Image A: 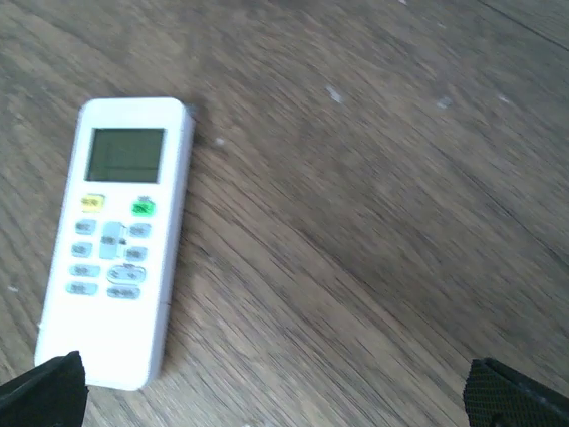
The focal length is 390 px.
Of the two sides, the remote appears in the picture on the left.
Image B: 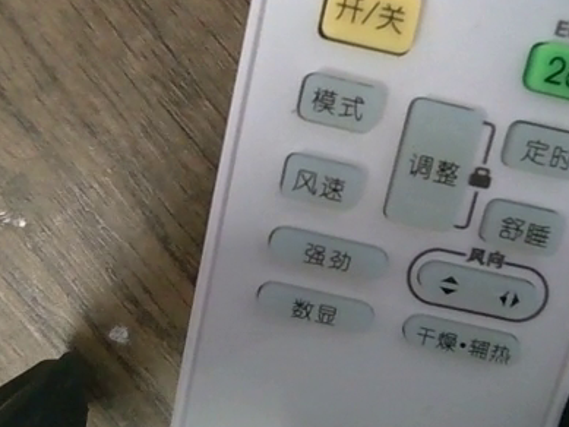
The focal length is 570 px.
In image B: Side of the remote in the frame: right.
